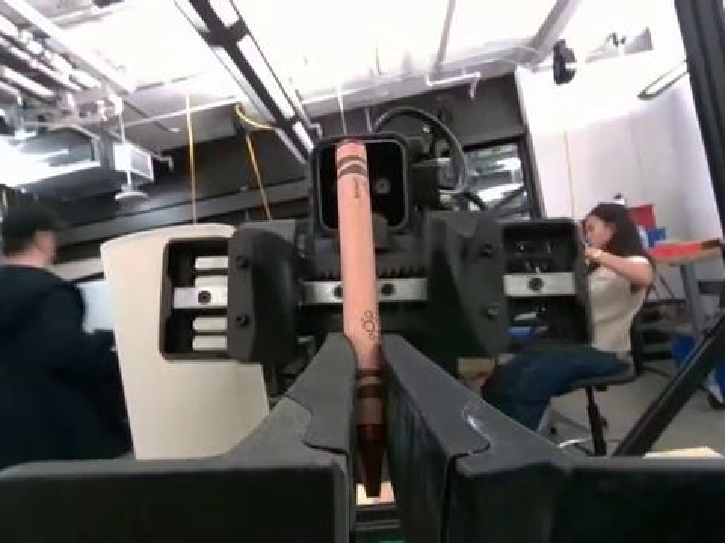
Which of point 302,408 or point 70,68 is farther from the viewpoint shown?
point 70,68

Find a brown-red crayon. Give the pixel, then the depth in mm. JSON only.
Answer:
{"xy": [355, 302], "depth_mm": 107}

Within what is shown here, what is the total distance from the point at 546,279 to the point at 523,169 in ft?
12.579

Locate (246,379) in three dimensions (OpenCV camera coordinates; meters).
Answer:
(-0.123, 0.115, 0.510)

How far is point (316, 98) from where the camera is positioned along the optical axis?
3.772 m

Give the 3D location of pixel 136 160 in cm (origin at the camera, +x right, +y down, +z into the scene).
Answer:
(-176.2, -86.4, 368.5)

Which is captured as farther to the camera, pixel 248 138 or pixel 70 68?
pixel 248 138

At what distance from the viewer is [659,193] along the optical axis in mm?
3645

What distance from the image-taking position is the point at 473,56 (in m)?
3.857

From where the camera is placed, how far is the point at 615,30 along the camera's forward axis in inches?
146.05

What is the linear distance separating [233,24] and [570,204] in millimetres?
2774

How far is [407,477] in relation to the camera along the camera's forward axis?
0.081 meters

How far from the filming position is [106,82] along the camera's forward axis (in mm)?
2925

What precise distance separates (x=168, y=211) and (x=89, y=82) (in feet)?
3.830

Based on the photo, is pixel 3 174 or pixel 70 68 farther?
pixel 3 174

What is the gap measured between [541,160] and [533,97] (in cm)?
49.2

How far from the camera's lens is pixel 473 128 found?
387.9 centimetres

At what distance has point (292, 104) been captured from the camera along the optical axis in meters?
2.780
